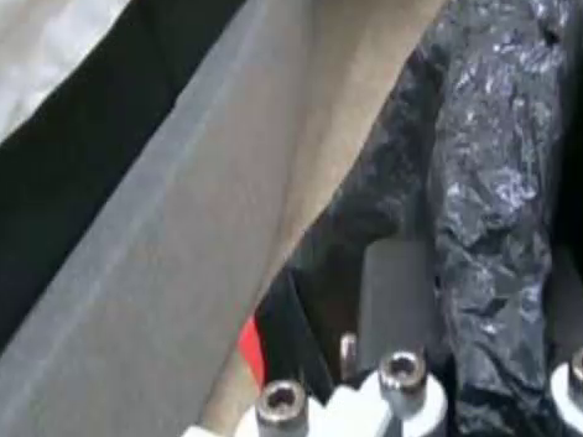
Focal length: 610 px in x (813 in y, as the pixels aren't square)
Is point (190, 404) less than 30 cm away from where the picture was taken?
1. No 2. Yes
1
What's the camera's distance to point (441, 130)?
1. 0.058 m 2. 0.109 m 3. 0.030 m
2
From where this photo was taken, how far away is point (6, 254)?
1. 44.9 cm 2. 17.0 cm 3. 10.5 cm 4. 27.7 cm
1
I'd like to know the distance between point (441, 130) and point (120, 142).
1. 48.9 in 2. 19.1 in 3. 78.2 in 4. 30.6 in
2
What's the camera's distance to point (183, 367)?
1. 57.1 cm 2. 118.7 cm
1
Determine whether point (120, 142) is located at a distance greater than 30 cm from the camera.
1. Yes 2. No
1
